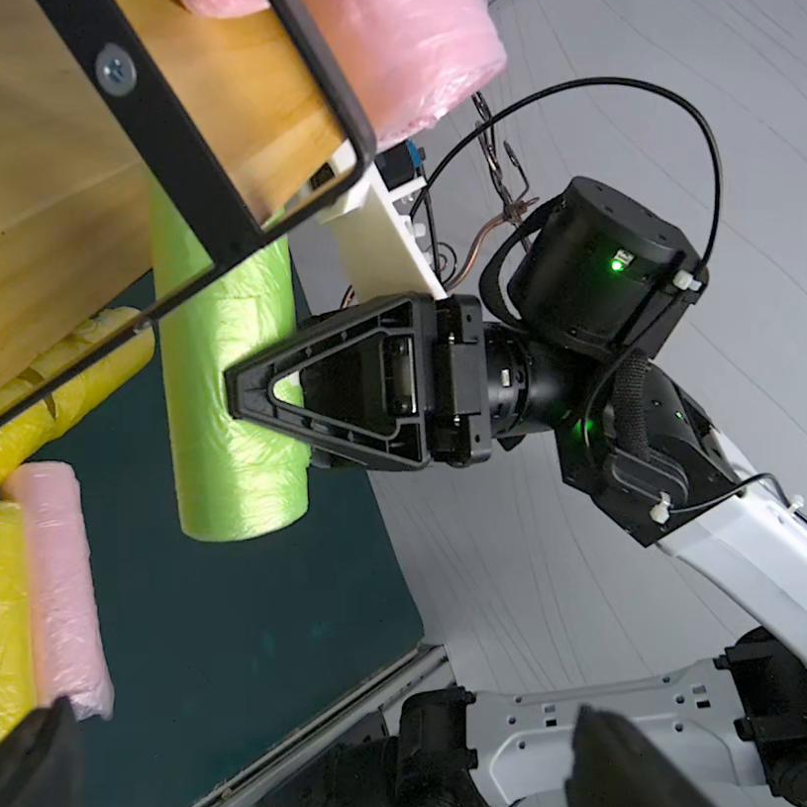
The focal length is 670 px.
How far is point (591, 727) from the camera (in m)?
0.09
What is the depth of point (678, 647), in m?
0.74
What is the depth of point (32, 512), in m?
0.41
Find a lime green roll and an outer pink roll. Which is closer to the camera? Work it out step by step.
Lime green roll: at (243, 463), depth ≈ 21.9 cm
Outer pink roll: at (71, 666), depth ≈ 38.0 cm
Compare the depths: 21.9 < 38.0
Closer to the camera: lime green roll
